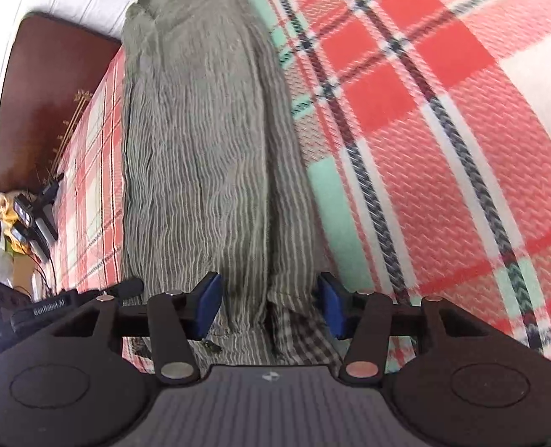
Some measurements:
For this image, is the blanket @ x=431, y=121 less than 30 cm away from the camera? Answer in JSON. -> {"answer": true}
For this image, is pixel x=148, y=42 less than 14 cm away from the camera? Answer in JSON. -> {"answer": false}
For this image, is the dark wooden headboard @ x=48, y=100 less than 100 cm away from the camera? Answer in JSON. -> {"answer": true}
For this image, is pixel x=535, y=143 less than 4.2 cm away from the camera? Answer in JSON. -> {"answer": false}
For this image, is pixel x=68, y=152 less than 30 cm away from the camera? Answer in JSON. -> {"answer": false}
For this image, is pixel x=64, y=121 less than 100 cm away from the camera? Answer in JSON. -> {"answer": true}
